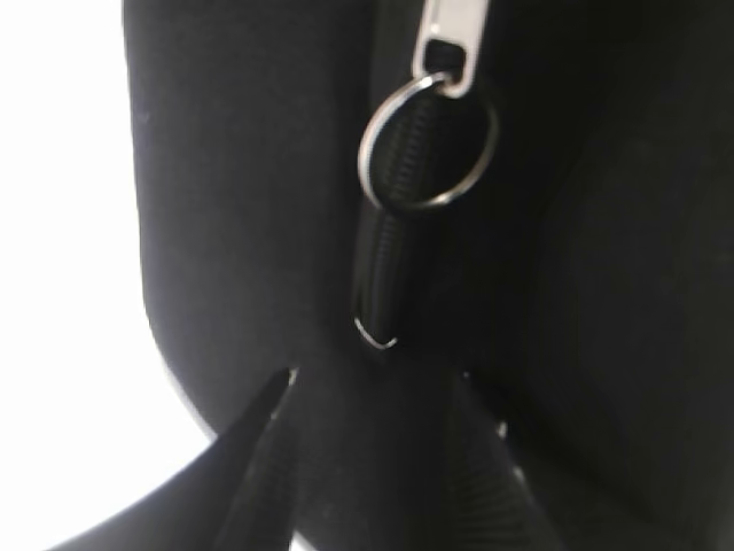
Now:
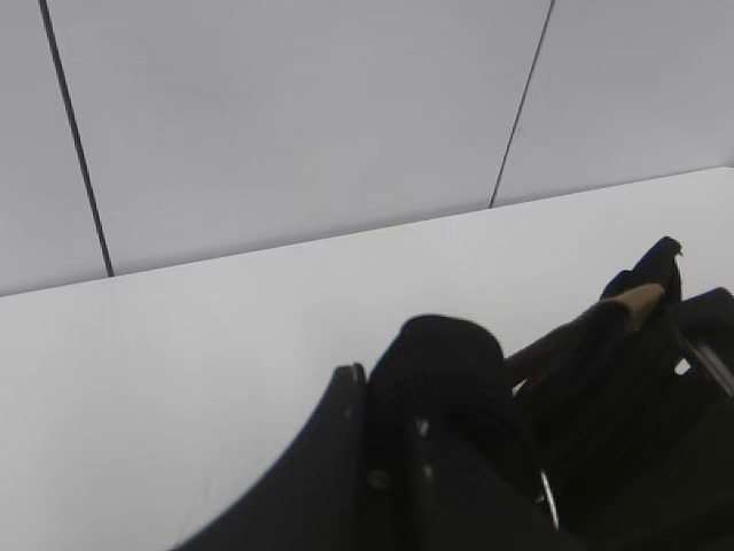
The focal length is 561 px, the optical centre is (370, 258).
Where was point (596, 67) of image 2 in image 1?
out of view
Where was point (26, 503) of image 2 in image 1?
out of view
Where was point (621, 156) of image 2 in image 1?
out of view
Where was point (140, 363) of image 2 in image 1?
out of view
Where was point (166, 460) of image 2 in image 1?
out of view
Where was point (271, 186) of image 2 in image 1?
out of view
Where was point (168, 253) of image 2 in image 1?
out of view
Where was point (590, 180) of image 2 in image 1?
out of view
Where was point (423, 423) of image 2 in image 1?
on the gripper
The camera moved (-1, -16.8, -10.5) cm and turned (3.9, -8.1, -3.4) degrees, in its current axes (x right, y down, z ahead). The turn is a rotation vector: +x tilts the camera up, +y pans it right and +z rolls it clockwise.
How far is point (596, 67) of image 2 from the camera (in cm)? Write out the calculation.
Same point in image 1: out of view, so can't triangulate
Depth ≈ 54.6 cm
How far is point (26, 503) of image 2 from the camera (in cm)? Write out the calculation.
Same point in image 1: out of view, so can't triangulate
Depth ≈ 34.7 cm
